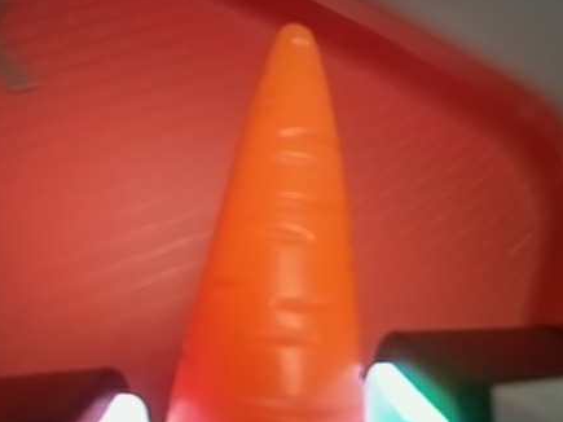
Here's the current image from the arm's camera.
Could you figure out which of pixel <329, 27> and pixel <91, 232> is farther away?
pixel <329, 27>
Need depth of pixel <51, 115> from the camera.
about 143 millimetres
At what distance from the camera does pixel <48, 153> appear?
about 140 millimetres
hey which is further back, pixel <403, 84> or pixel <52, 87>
pixel <403, 84>
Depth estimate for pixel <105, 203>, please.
about 141 millimetres
